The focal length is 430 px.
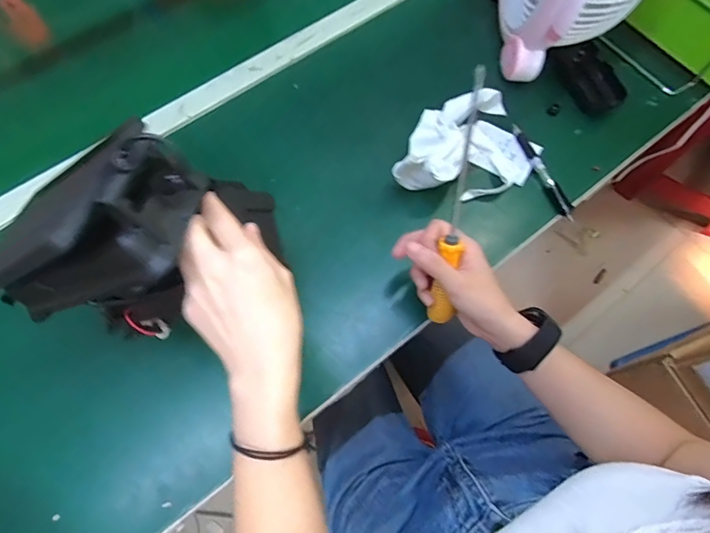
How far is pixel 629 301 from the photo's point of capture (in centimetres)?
118.4

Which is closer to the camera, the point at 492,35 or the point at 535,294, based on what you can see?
the point at 492,35

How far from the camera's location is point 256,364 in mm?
298

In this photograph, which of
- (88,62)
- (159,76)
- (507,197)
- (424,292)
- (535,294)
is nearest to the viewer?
(424,292)

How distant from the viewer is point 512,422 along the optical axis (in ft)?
1.790

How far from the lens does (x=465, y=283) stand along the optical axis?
396 millimetres

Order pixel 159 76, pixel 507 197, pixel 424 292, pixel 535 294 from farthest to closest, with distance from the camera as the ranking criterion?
1. pixel 535 294
2. pixel 159 76
3. pixel 507 197
4. pixel 424 292

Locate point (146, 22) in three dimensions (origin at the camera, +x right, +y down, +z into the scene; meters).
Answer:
(-0.520, -0.607, 1.053)

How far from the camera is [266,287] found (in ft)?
0.987

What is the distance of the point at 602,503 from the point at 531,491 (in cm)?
17.7

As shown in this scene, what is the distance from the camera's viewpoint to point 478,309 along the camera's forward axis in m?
0.395

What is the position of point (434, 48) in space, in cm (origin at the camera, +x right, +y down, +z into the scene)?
(11.6, -32.1, 63.5)

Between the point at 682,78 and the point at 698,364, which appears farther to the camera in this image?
the point at 698,364

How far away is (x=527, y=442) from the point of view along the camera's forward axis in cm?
51.9

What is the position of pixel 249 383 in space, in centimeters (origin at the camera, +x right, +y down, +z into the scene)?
(-7.5, 8.2, 30.0)

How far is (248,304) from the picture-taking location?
11.67 inches

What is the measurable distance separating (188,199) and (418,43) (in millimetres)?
493

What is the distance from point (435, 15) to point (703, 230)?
3.417 ft

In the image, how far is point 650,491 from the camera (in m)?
0.273

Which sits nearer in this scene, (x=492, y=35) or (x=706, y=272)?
(x=492, y=35)

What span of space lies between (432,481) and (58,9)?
139.5 centimetres

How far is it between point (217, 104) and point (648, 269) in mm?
1166

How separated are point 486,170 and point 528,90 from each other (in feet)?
0.419
